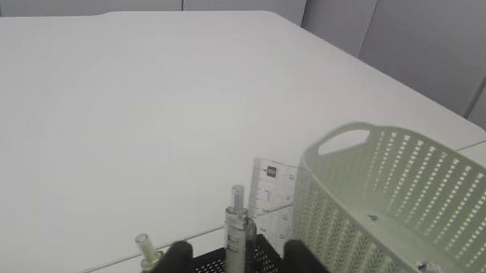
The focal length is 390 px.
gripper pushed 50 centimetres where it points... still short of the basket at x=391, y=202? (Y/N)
N

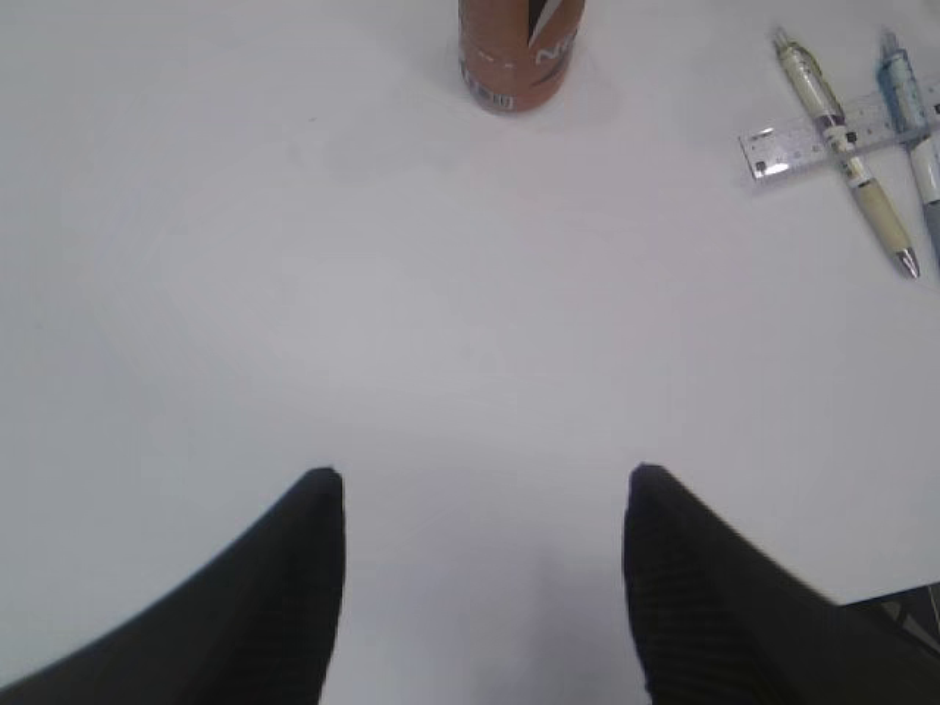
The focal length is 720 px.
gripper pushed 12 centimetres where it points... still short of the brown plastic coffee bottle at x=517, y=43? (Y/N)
Y

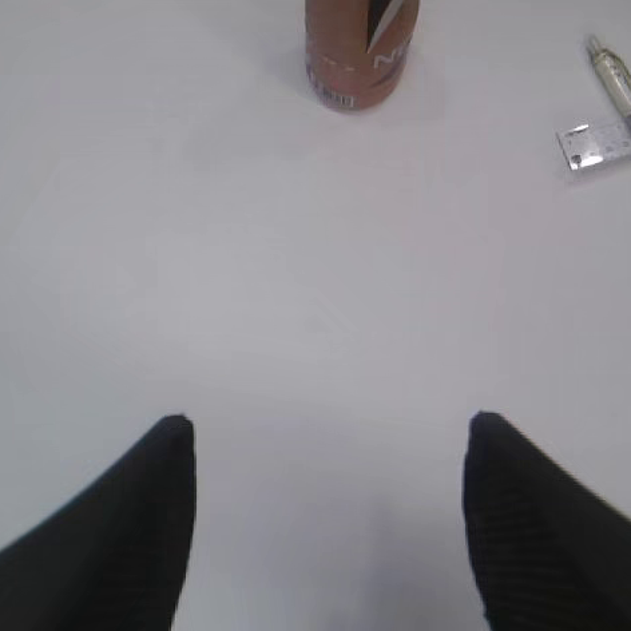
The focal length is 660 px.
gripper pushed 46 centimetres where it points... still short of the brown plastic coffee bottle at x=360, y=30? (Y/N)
N

